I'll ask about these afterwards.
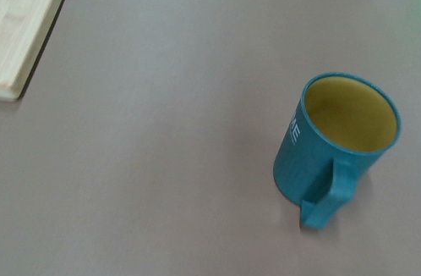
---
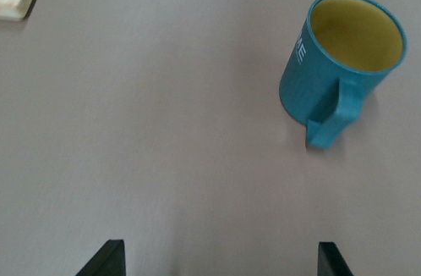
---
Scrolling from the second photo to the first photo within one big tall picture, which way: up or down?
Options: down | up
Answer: up
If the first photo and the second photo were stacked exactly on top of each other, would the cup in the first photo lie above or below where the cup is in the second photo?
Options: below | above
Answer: below
